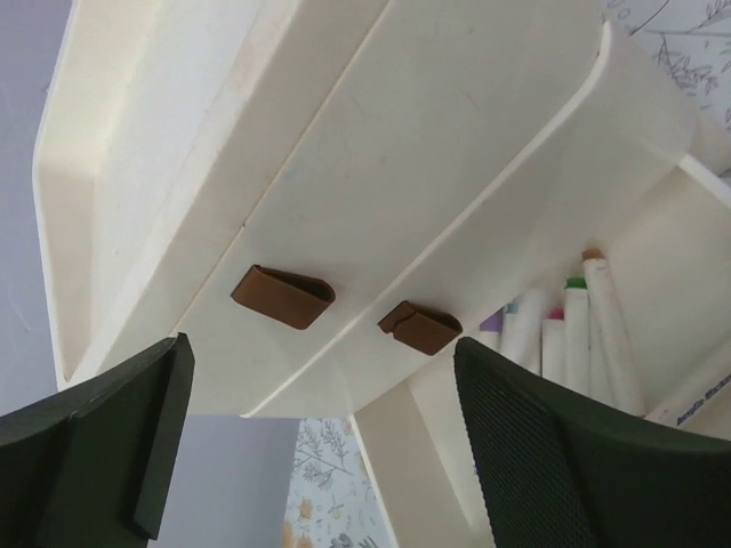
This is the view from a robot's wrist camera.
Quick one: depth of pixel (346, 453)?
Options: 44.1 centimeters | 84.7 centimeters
44.1 centimeters
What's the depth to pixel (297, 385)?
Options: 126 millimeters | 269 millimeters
269 millimeters
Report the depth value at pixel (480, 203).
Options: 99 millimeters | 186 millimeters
186 millimeters
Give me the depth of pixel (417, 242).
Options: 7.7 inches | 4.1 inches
7.7 inches
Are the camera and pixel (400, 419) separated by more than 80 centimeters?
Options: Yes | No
No
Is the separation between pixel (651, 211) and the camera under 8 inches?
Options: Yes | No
No
